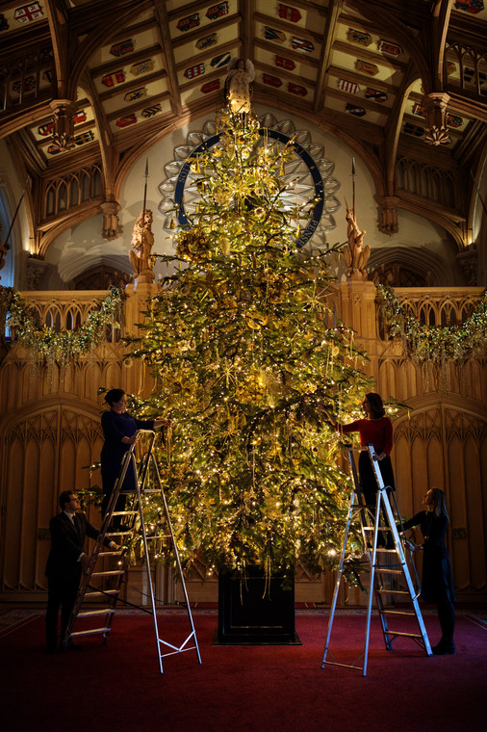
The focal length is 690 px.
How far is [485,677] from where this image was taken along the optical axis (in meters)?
4.10

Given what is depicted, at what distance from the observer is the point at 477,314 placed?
7945 mm

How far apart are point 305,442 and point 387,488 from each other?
0.99 m

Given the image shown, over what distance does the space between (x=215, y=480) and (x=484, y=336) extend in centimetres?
415

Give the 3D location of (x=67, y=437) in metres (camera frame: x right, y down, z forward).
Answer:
(-2.10, 0.86, 8.20)

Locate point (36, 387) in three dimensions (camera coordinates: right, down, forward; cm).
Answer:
(-249, 26, 824)

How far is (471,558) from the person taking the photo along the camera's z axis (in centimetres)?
780

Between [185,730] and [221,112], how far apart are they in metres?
5.22

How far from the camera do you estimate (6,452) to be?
26.7ft

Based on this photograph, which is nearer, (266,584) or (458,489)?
(266,584)

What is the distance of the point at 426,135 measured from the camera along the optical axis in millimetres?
7762

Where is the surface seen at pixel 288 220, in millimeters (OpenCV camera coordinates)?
(390, -1272, 5992)

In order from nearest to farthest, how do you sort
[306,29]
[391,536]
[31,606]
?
[391,536], [31,606], [306,29]

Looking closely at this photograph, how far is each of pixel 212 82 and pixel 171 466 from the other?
23.3 ft

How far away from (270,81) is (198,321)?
6.40 metres

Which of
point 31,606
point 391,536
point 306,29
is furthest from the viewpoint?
point 306,29

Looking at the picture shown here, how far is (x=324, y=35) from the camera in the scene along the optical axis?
9180mm

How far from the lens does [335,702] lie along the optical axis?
3.58 meters

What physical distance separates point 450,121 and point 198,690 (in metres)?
8.14

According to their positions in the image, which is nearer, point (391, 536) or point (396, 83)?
point (391, 536)

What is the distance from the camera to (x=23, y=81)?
7.84 metres

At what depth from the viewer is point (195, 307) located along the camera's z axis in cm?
584
